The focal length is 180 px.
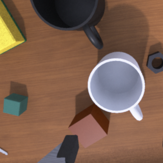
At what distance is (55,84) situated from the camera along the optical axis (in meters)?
0.35

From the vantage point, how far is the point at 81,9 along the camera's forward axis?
29.6cm

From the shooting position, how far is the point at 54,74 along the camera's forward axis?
13.51 inches

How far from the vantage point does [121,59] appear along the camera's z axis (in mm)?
229

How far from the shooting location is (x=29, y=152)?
40.5cm

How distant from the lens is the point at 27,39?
0.34 meters

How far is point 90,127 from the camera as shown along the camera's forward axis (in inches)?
11.92
